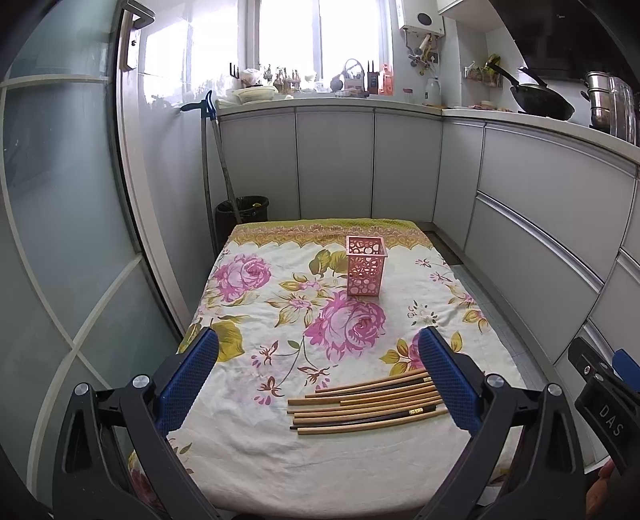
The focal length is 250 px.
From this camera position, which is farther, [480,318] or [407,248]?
[407,248]

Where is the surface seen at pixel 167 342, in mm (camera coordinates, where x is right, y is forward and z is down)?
(-372, 497, 198)

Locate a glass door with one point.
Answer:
[59,240]

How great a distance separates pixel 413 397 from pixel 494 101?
1.871 meters

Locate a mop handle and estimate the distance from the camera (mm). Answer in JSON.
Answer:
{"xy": [205, 161], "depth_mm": 768}

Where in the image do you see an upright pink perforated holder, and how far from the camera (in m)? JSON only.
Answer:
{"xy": [365, 270], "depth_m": 0.468}

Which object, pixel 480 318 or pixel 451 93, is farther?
pixel 451 93

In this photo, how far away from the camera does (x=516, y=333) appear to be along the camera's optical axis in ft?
2.329

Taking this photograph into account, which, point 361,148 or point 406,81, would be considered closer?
point 361,148

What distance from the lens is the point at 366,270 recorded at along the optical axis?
46.8 cm

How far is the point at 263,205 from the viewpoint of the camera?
3.519ft

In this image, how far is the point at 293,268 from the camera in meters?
0.586

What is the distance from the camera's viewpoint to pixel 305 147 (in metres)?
1.162

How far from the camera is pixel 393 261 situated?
605 mm

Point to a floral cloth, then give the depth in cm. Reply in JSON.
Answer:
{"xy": [295, 320], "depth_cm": 44.3}

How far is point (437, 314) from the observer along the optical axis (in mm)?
435

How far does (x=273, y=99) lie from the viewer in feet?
4.113

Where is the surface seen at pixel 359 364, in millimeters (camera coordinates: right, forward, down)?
(60, 354, 158)

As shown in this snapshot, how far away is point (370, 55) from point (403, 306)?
1924 millimetres

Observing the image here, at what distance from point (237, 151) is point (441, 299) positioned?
116.2cm

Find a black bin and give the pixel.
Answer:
(241, 208)

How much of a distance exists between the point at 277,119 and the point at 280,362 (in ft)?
3.722
